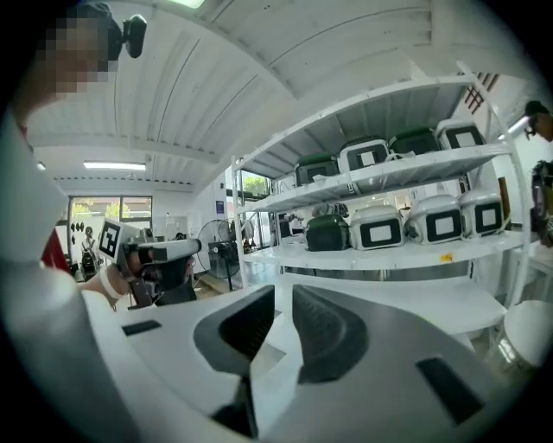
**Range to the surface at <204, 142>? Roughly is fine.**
About 2.0 metres.

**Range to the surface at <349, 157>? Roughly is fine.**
About 0.7 metres.

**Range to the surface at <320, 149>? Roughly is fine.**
About 1.0 metres.

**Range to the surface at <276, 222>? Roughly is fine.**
About 1.6 metres.

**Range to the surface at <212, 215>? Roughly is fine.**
About 4.0 metres.

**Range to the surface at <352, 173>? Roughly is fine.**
About 0.6 metres.

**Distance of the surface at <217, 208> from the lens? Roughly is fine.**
About 4.3 metres.

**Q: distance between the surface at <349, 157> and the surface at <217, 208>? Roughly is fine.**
About 4.5 metres.

